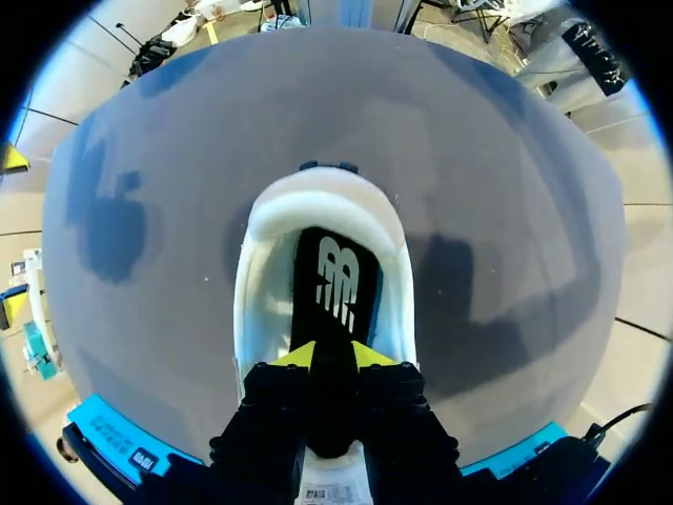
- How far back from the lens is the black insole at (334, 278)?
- about 133 millimetres
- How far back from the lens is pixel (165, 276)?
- about 180 millimetres
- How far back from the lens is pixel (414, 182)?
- about 173 millimetres
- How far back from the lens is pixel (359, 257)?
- about 125 millimetres
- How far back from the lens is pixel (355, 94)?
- about 166 millimetres
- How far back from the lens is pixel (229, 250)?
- about 178 millimetres
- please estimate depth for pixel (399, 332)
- about 96 millimetres
